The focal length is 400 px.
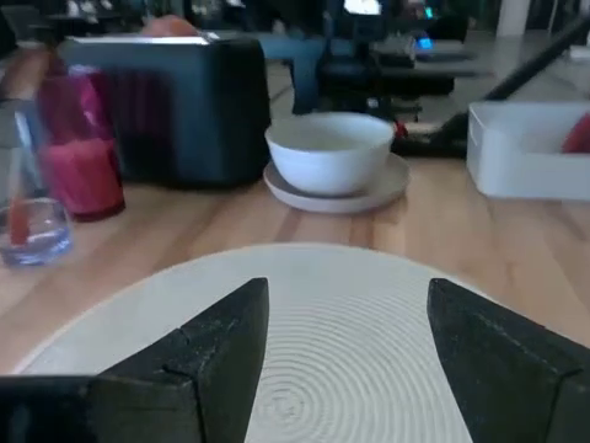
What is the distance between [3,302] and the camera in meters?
0.347

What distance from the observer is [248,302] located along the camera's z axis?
89 millimetres

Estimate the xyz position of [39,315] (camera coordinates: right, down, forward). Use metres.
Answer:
(-0.207, 0.076, 0.329)

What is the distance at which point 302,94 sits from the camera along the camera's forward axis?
0.919 metres

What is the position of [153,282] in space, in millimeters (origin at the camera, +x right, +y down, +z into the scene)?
(-124, 53, 353)

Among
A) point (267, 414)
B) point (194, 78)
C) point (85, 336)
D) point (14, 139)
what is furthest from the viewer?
point (194, 78)

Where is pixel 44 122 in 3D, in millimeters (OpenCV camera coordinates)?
(-232, -92, 379)

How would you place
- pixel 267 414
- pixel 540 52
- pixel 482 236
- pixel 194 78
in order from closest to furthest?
pixel 267 414, pixel 482 236, pixel 194 78, pixel 540 52

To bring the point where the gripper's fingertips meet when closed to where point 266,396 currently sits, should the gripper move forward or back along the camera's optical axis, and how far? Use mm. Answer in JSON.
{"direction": "forward", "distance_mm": 136}

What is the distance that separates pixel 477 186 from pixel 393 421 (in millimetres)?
346

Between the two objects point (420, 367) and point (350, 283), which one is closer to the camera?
point (420, 367)

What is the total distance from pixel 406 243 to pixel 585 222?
0.199 metres

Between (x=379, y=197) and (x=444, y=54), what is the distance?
829 millimetres

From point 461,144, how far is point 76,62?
1.698 ft

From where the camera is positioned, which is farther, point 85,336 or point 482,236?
point 482,236

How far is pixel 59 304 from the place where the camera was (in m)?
0.339

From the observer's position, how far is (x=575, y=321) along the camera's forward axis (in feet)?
0.918

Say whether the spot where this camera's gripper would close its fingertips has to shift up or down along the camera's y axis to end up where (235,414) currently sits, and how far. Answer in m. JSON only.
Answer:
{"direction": "down", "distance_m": 0.018}

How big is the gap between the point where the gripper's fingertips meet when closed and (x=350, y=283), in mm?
231

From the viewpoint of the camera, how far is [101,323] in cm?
31.4

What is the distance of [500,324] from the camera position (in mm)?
75

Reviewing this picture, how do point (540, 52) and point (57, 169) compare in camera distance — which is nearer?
point (57, 169)

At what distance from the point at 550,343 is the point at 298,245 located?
32.7 cm

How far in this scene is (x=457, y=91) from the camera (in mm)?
931

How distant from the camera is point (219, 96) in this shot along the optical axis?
0.459 meters

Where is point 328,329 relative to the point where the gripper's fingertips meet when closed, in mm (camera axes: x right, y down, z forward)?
(10, 59, 182)

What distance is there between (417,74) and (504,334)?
37.80 inches
